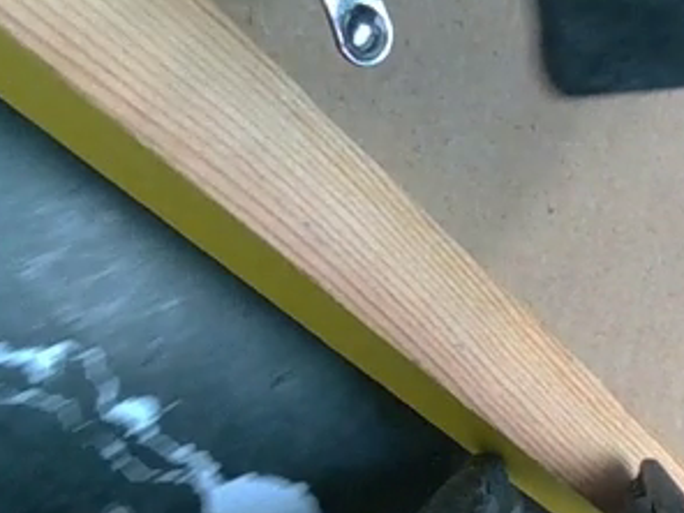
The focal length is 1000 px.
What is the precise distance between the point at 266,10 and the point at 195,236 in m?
0.03

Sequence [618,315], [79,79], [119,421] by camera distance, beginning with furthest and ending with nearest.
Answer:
[618,315] → [119,421] → [79,79]

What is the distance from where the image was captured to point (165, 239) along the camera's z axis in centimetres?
11.9

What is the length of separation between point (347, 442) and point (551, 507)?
3.4 centimetres

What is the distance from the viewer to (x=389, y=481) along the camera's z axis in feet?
0.46

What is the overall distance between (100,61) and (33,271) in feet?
0.08

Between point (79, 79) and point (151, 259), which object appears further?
point (151, 259)

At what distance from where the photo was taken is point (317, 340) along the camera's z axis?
0.13 metres

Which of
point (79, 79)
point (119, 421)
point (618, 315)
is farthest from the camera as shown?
point (618, 315)

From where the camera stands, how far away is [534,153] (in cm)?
14.0

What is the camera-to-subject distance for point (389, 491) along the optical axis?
0.461ft

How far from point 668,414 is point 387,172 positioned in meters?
0.07

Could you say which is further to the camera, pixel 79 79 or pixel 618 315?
pixel 618 315

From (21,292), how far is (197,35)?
0.105 feet

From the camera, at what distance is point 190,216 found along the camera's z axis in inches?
4.39

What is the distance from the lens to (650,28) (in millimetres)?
67

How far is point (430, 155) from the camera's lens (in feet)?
0.42

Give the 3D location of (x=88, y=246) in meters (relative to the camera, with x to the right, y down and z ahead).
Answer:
(-0.026, -0.001, 0.115)

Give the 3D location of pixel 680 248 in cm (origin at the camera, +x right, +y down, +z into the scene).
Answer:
(5.6, -0.2, 16.1)

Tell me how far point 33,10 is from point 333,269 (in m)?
0.04

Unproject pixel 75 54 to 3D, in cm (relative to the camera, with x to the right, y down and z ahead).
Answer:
(-2.2, -1.7, 9.7)

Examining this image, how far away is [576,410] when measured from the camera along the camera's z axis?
13.9 cm
